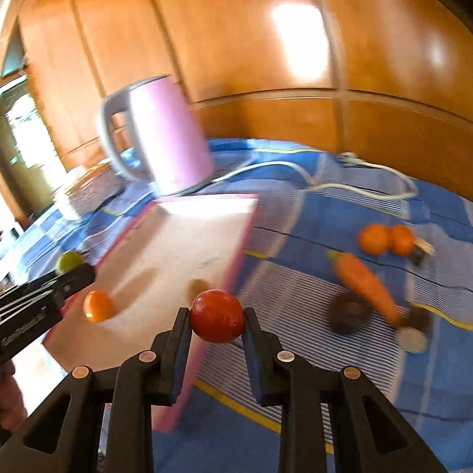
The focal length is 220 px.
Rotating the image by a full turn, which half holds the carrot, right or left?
right

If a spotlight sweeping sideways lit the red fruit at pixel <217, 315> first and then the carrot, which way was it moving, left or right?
right

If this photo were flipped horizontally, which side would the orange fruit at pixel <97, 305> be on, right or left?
right

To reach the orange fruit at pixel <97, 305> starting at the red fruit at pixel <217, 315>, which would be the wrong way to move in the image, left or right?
right

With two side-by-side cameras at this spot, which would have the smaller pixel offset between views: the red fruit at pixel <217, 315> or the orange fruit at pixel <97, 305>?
the orange fruit

